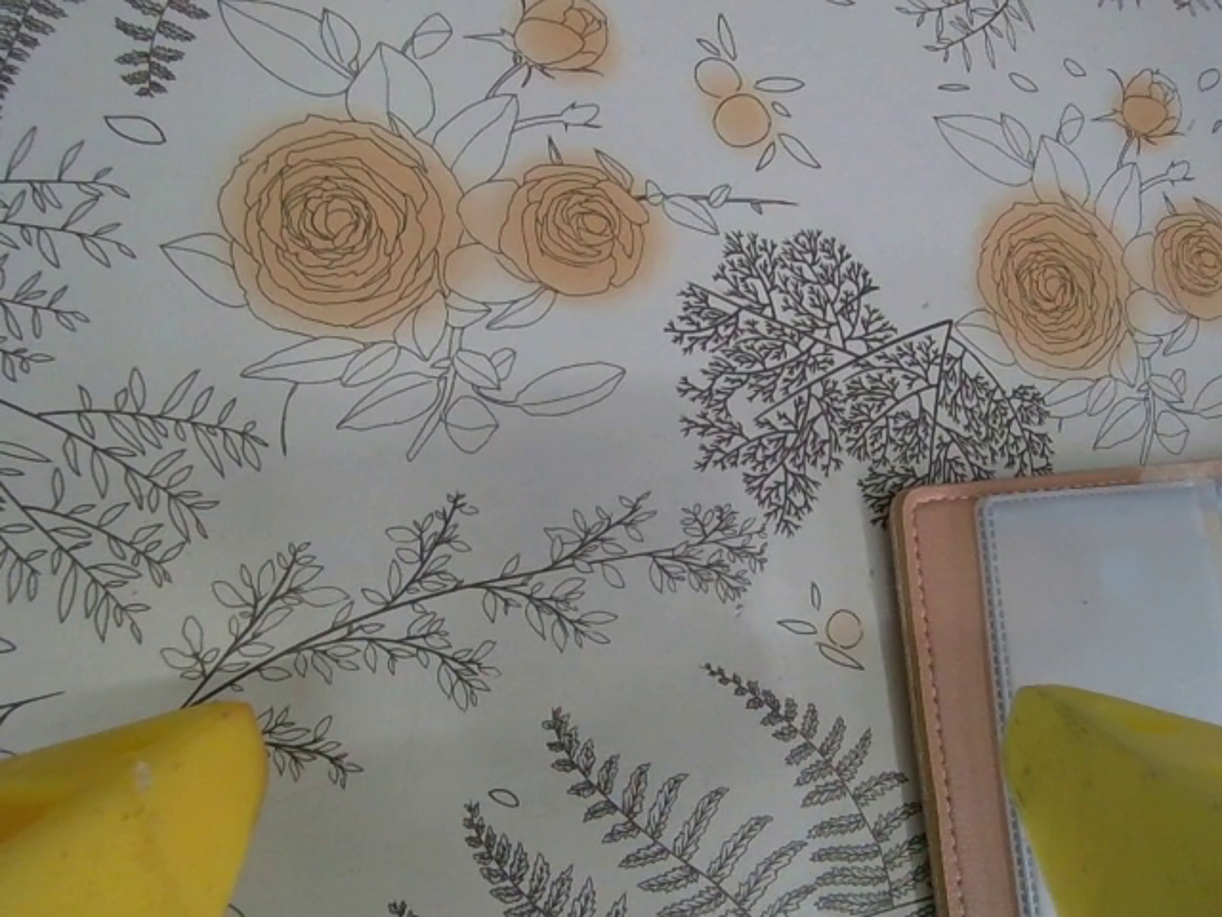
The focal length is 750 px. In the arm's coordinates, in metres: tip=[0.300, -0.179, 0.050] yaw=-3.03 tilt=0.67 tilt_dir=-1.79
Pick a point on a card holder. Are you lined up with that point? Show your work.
Card holder: at (1070, 574)
Going straight down, the gripper lands at: (579, 696)
Offset right in the image ≈ 0.098 m
Offset up in the image ≈ 0.019 m
Image right, in the arm's axes = (cos(yaw), sin(yaw)) = (cos(-3.03), sin(-3.03)) = (-0.994, -0.111)
Image up, in the arm's axes = (-sin(yaw), cos(yaw)) = (0.111, -0.994)
Move = offset right × image right + offset up × image up = 0.098 × (-0.994, -0.111) + 0.019 × (0.111, -0.994) = (-0.095, -0.030) m
New position = tip + move = (0.300, -0.179) + (-0.095, -0.030) = (0.205, -0.209) m
Length of the move = √((-0.095)² + (-0.030)²) = 0.100 m
Lined up (within 0.02 m)? 0.100 ≥ 0.02, so no
